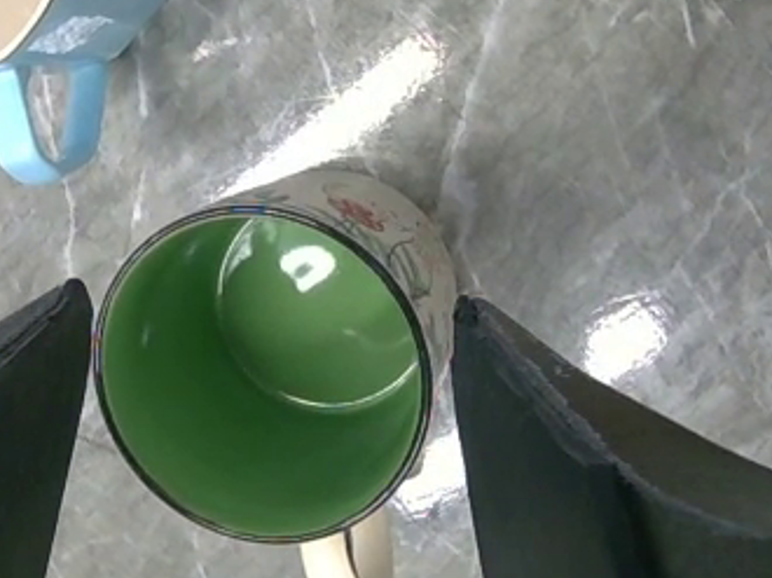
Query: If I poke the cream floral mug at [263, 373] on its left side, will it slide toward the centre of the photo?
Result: Yes
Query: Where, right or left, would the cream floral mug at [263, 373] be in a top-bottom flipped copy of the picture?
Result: Left
